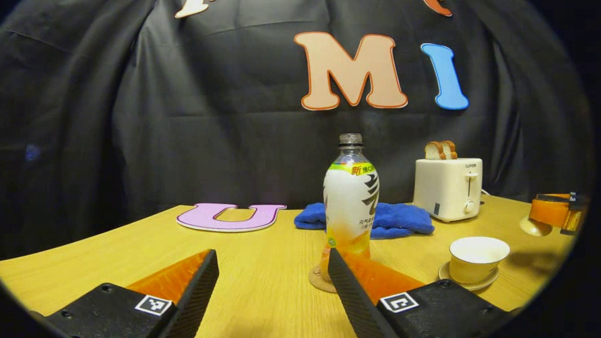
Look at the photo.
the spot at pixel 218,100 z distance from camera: 74.3 centimeters.
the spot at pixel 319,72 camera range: 67.7 centimeters.
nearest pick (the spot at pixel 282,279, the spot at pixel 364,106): The spot at pixel 282,279.
